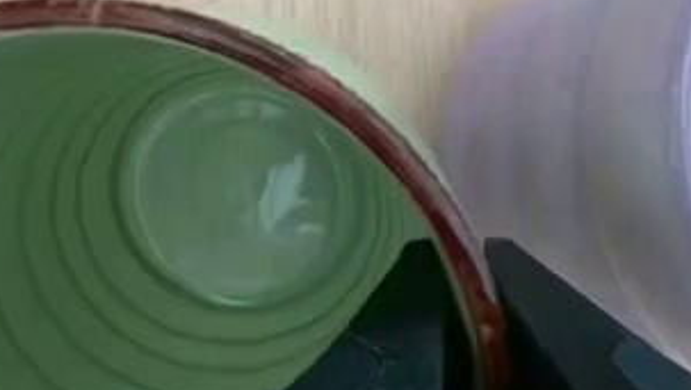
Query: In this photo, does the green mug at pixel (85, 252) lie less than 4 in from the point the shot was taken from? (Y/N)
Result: N.
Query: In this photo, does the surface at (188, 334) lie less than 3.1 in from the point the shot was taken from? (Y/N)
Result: N.
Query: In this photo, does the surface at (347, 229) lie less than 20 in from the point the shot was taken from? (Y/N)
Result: Y.
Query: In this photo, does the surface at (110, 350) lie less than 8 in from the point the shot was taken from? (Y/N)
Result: Y.
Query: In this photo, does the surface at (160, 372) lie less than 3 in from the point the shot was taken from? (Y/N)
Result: N.
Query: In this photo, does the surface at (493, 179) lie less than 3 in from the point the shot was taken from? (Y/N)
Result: N.
